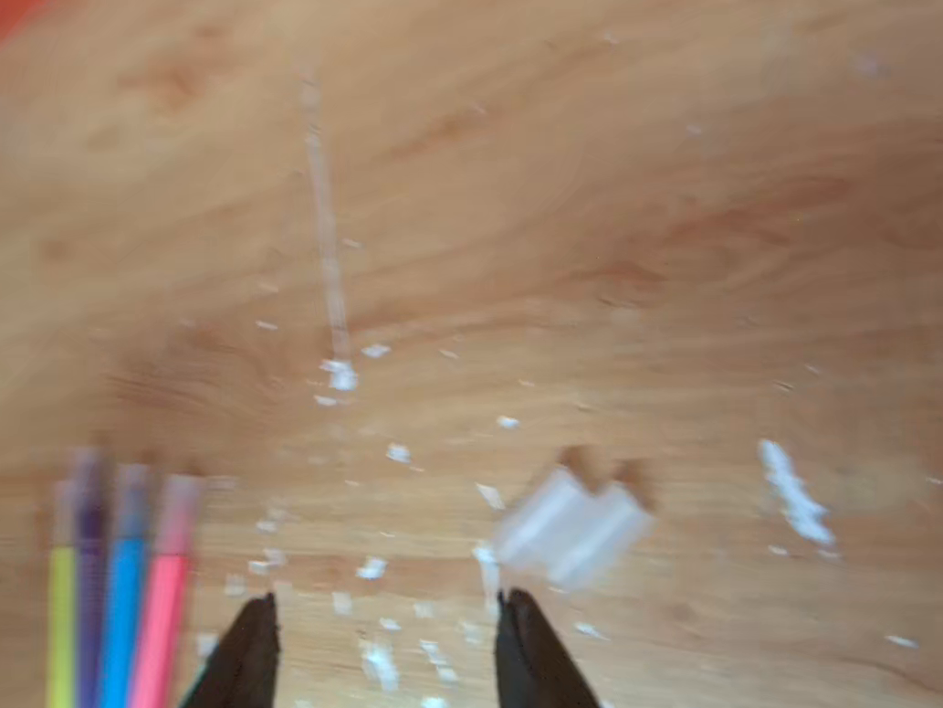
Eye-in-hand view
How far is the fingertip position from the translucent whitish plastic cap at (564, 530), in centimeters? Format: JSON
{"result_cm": 13.7}
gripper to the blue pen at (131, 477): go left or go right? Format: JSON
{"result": "left"}
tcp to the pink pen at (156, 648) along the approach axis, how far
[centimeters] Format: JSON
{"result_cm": 12.8}
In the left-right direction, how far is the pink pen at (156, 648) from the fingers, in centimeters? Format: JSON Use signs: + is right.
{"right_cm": -10.9}
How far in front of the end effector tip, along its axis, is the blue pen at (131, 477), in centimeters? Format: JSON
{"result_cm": 19.3}
